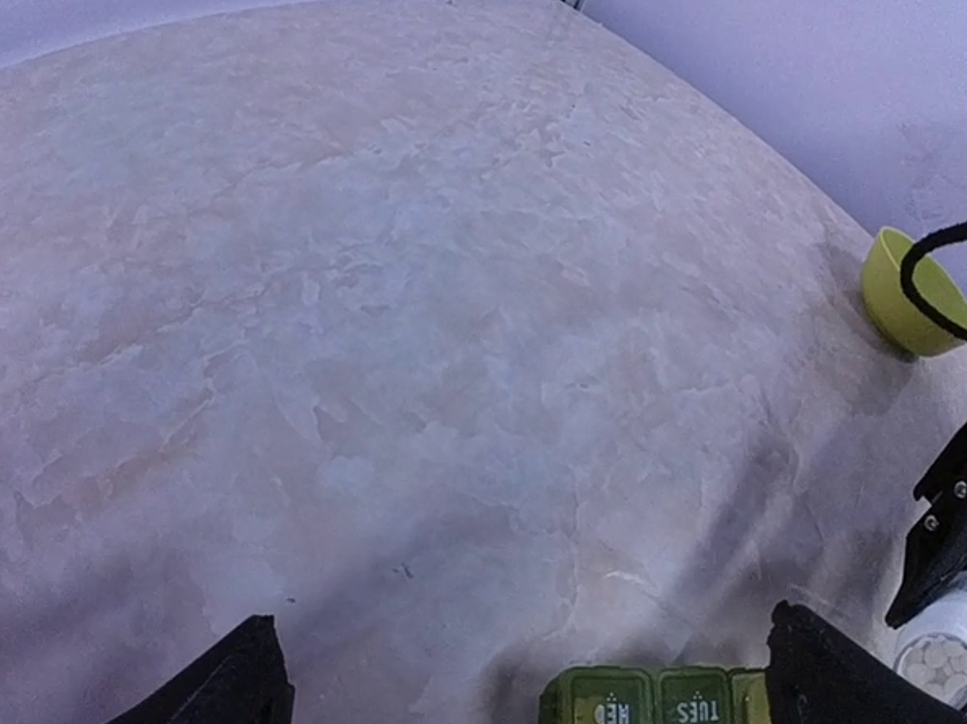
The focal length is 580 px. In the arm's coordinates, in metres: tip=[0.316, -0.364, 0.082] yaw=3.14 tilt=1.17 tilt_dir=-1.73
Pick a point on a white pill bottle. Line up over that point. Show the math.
White pill bottle: at (946, 649)
Going straight down, the gripper lands at: (440, 694)
Offset right in the picture ≈ 0.107 m
Offset up in the picture ≈ -0.011 m, after correcting for the viewing angle (in raw pixels, the point is above the landing spot)
Picture right, in the arm's axes = (cos(yaw), sin(yaw)) = (cos(3.14), sin(3.14)) = (-1.000, 0.002)
Picture up, in the arm's axes = (-sin(yaw), cos(yaw)) = (-0.002, -1.000)
Move = offset right × picture right + offset up × picture up = 0.107 × (-1.000, 0.002) + (-0.011) × (-0.002, -1.000) = (-0.107, 0.011) m
Goal = tip + move = (0.316, -0.364) + (-0.107, 0.011) = (0.209, -0.353) m
Distance to move = √((-0.107)² + 0.011²) = 0.108 m
Already lined up (within 0.02 m)? 0.108 ≥ 0.02, so no
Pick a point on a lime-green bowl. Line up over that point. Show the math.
Lime-green bowl: at (896, 316)
Going straight down, the gripper lands at: (440, 694)
Offset right in the picture ≈ 0.305 m
Offset up in the picture ≈ 0.227 m
Picture right, in the arm's axes = (cos(yaw), sin(yaw)) = (cos(3.14), sin(3.14)) = (-1.000, 0.002)
Picture up, in the arm's axes = (-sin(yaw), cos(yaw)) = (-0.002, -1.000)
Move = offset right × picture right + offset up × picture up = 0.305 × (-1.000, 0.002) + 0.227 × (-0.002, -1.000) = (-0.305, -0.226) m
Goal = tip + move = (0.316, -0.364) + (-0.305, -0.226) = (0.011, -0.590) m
Distance to move = √((-0.305)² + (-0.226)²) = 0.380 m
Already lined up (within 0.02 m)? 0.380 ≥ 0.02, so no
